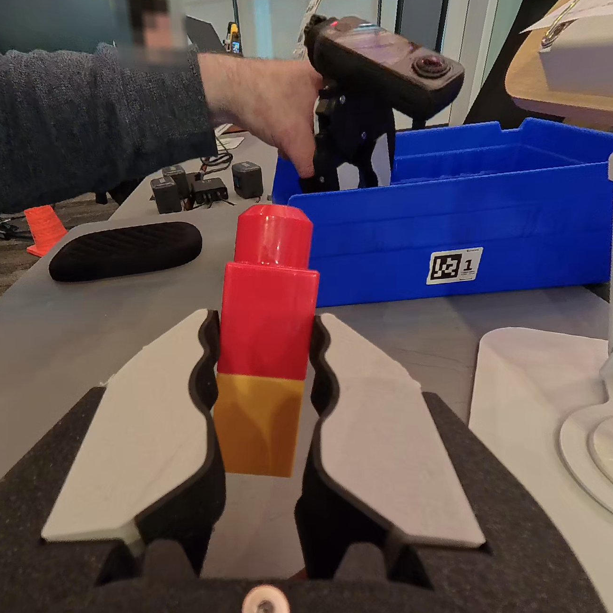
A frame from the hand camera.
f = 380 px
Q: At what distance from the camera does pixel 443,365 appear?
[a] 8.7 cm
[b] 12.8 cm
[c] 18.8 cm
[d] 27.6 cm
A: d
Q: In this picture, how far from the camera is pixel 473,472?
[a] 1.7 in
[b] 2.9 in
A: b
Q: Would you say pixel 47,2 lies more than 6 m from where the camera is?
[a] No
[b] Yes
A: a
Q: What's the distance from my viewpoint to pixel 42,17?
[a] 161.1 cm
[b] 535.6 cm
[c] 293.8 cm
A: c
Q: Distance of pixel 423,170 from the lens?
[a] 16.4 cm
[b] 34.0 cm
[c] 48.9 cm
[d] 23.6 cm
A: c
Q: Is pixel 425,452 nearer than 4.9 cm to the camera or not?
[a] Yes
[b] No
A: b
